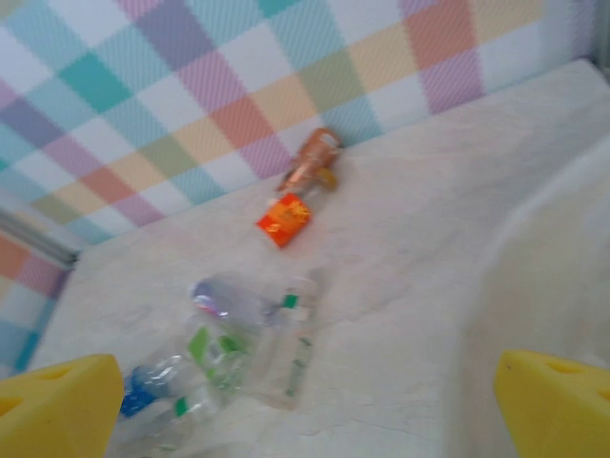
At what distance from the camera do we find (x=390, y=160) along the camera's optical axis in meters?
0.619

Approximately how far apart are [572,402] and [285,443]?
431 millimetres

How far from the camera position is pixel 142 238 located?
851 mm

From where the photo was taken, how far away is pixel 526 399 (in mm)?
81

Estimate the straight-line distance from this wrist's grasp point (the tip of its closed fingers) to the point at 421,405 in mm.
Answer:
355

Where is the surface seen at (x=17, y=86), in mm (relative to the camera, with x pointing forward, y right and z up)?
(621, -474, 241)

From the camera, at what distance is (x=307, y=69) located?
0.591m

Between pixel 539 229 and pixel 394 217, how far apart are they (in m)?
0.184

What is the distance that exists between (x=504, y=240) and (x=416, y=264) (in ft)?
0.351

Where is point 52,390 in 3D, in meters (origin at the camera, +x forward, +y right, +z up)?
(0.071, -0.047, -0.031)

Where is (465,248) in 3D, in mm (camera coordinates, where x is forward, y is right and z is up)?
(468, 207, -23)

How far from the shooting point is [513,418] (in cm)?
8.7

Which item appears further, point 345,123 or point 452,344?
point 345,123

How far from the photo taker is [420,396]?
0.396 m

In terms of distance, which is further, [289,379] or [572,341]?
[289,379]

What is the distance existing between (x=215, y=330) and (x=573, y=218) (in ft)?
1.521

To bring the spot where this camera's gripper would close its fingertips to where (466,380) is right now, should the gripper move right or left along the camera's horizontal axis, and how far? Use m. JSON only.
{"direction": "right", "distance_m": 0.170}

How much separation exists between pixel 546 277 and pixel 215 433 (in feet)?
1.448

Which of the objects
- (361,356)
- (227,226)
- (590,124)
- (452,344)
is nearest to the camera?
(452,344)

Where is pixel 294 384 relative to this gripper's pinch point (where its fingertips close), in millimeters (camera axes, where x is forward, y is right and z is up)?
(378, -8, -159)

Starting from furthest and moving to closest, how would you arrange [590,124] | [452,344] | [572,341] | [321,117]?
1. [321,117]
2. [590,124]
3. [452,344]
4. [572,341]

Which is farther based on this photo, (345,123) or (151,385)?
(345,123)

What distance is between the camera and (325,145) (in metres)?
0.635

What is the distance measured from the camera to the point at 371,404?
1.362ft

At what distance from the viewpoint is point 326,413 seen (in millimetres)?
432

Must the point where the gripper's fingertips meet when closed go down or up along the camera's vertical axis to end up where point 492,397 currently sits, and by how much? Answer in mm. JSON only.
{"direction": "down", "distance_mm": 129}

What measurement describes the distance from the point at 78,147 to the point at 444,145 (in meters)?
0.671
